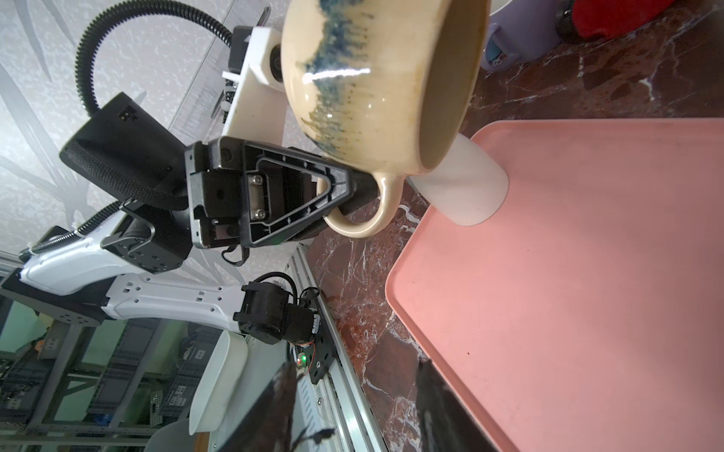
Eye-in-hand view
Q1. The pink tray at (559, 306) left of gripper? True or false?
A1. False

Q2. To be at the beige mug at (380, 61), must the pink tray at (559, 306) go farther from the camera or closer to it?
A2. Closer

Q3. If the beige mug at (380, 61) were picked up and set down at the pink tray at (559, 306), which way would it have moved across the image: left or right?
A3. Right

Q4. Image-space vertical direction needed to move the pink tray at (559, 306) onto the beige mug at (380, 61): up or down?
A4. Up

